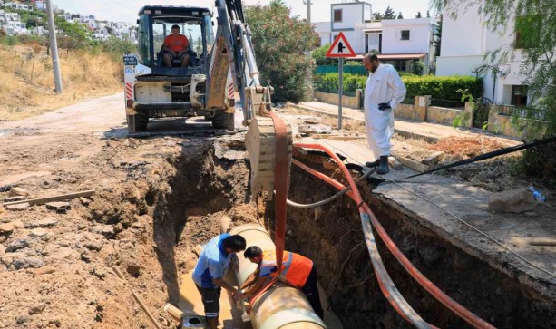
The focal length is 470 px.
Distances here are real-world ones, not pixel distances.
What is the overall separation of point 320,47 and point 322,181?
112ft

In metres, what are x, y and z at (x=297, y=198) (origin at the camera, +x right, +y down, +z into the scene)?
(0.35, 0.61, 8.19)

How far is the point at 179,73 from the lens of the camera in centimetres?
1041

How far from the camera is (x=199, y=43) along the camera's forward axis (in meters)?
10.9

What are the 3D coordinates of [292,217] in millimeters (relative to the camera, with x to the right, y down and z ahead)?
(257, 936, 8293)

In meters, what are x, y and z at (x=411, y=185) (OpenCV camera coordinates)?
(1.73, 0.27, 6.07)

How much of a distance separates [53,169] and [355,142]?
17.1ft

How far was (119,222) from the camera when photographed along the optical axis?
6170 mm

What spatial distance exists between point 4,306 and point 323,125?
25.8 feet

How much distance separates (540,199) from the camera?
17.6 ft

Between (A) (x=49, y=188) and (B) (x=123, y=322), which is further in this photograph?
(A) (x=49, y=188)

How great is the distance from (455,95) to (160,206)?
1660 centimetres

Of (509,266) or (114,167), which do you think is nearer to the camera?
(509,266)

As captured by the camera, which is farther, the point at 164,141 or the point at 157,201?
the point at 164,141

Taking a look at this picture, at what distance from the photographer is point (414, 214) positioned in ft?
16.7

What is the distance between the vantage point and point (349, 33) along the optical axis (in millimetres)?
40546

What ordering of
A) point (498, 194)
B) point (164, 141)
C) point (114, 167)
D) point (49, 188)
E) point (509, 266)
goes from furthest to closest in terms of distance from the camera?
1. point (164, 141)
2. point (114, 167)
3. point (49, 188)
4. point (498, 194)
5. point (509, 266)

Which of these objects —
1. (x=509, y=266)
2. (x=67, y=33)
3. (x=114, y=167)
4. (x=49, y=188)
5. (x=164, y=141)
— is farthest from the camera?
(x=67, y=33)

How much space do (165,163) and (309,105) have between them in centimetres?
1490

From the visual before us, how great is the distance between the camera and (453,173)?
662 centimetres

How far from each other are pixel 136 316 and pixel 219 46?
5174 millimetres

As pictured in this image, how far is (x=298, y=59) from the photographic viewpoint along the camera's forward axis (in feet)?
62.2

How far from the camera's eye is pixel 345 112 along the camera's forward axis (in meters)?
20.8
